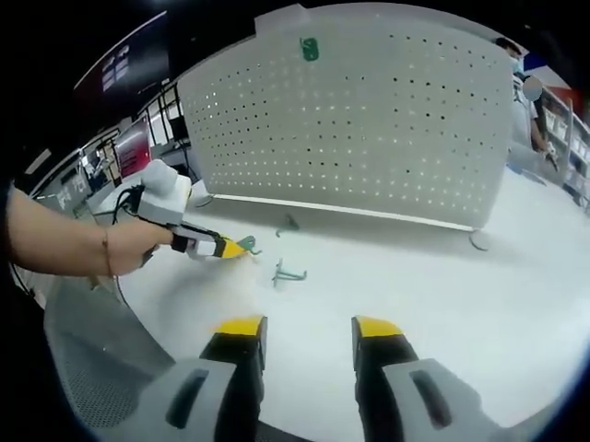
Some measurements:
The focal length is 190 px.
Kindly provide the distance between the pegboard near x=369, y=129 and the spot at pixel x=227, y=269.
1. 0.327m 2. 0.912m 3. 0.546m
-> 1
closer one? the pegboard near x=369, y=129 / the spot at pixel x=182, y=195
1. the spot at pixel x=182, y=195 2. the pegboard near x=369, y=129
-> 1
For this image, is the spot at pixel x=225, y=296 less than 0.6m away from the camera?
1. Yes 2. No
-> 1
Is it more than 0.21m from the camera to the loose green hook near x=288, y=275?
1. Yes 2. No
-> 1
how far away is the loose green hook near x=288, y=275 from the spot at pixel x=225, y=296
1. 0.047m 2. 0.100m
-> 2
Guess how far the spot at pixel x=227, y=269 is from the lens.
1. 0.080m 2. 0.299m 3. 0.155m
-> 2
